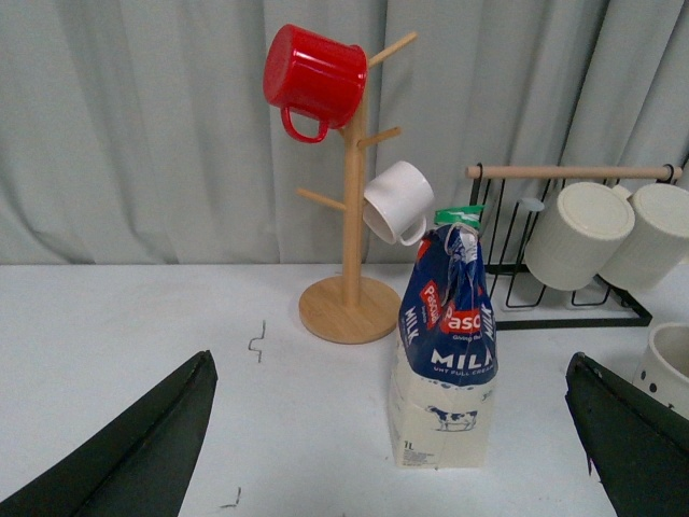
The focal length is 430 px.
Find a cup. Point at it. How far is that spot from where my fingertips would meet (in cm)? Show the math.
Where the fingertips would meet: at (382, 355), depth ≈ 10.2 cm
Cup: at (398, 198), depth ≈ 44.7 cm
Forward = object depth - fingertip depth = 44.7 - 10.2 = 34.5 cm
Right of the fingertips ≈ 4.7 cm
Down from the fingertips ≈ -9.0 cm
Total distance = sqrt(forward^2 + right^2 + down^2) = sqrt(34.5^2 + 4.7^2 + (-9.0)^2) = 36.0 cm
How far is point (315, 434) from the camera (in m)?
0.376
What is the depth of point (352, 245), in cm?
46.2
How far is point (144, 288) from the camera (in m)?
0.560
